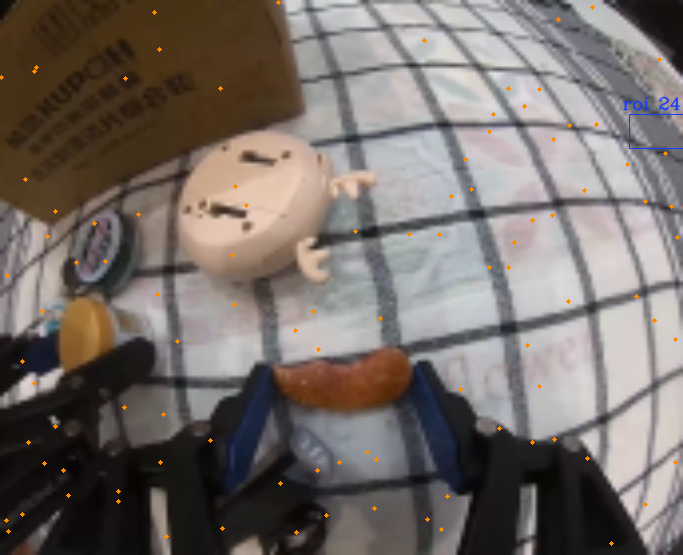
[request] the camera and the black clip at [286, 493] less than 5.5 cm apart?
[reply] no
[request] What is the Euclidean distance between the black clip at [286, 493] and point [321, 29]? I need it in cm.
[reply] 29.5 cm or so.
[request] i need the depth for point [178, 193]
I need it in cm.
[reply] Around 15.4 cm.
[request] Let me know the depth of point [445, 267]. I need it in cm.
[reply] Somewhere near 13.0 cm.
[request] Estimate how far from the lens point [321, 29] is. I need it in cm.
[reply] Maybe 18.6 cm.
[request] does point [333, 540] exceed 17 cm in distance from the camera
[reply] no
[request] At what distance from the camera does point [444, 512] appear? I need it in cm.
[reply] 10.2 cm from the camera.
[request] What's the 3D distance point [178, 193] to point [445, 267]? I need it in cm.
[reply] About 14.9 cm apart.
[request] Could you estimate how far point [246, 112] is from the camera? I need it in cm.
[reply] About 14.3 cm from the camera.
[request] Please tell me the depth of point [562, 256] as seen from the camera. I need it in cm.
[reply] Close to 12.6 cm.
